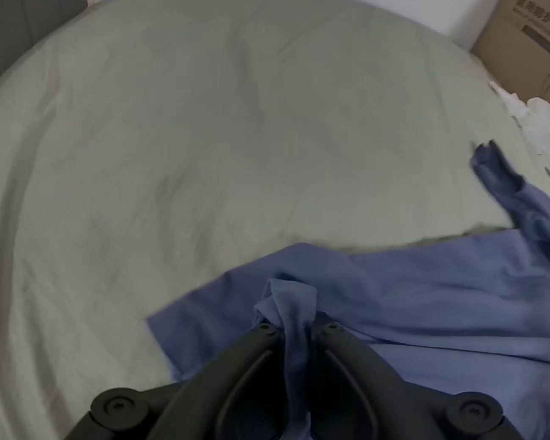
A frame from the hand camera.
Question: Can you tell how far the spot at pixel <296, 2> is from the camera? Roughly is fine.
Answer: About 38 cm.

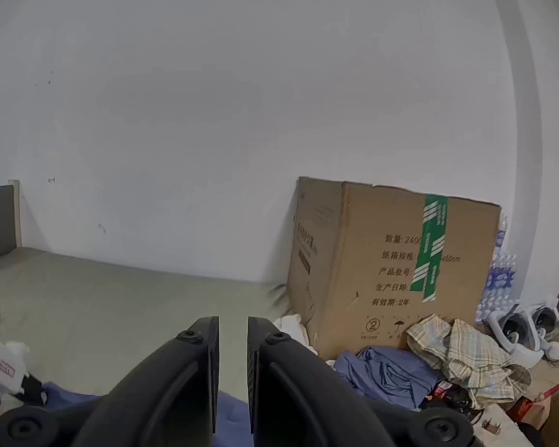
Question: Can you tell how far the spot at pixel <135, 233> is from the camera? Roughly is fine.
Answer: About 115 cm.

